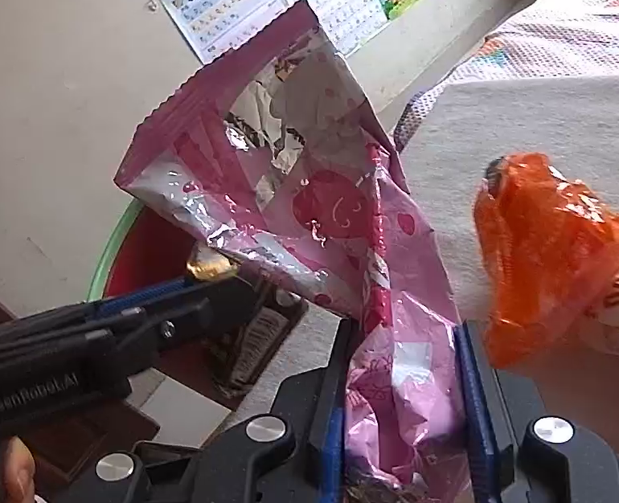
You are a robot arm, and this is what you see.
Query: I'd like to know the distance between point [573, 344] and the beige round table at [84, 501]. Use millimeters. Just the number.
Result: No beige round table visible
